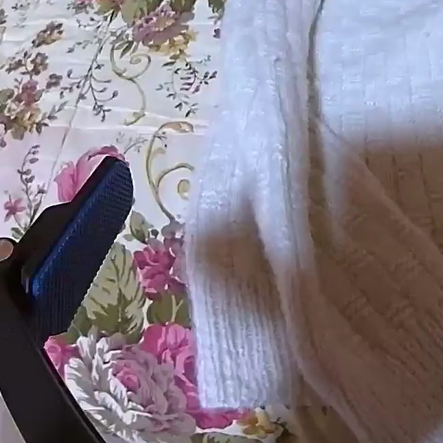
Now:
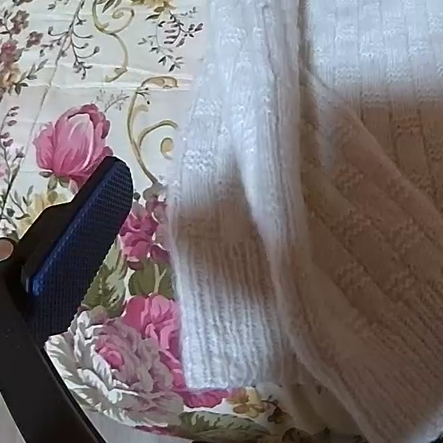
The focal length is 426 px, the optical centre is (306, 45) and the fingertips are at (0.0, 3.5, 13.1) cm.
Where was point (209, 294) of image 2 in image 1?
[223, 322]
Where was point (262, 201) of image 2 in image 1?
[274, 238]
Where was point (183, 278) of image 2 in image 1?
[199, 308]
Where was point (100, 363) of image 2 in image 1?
[117, 386]
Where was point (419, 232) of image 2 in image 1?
[418, 266]
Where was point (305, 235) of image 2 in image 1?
[313, 269]
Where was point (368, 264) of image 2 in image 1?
[371, 295]
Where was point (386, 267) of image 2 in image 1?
[387, 298]
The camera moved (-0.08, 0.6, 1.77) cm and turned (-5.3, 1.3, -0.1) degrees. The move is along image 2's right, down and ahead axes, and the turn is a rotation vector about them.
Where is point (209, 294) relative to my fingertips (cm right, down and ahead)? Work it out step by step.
In image 1: (223, 322)
Lens distortion: too large to triangulate
Depth ≈ 15.6 cm
Right of the camera ≈ -4.2 cm
Down from the camera ≈ 10.7 cm
Offset = (right, down, depth) - fingertips = (-4.2, 10.7, 15.6) - (0.0, 3.5, 13.1) = (-4.2, 7.2, 2.5) cm
Would closing now pinch that exact spot? no
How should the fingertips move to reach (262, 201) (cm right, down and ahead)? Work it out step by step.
In image 1: (274, 238)
Lens distortion: too large to triangulate
Depth ≈ 16.0 cm
Right of the camera ≈ -1.7 cm
Down from the camera ≈ 6.2 cm
Offset = (right, down, depth) - fingertips = (-1.7, 6.2, 16.0) - (0.0, 3.5, 13.1) = (-1.7, 2.7, 2.9) cm
Would closing now pinch that exact spot? no
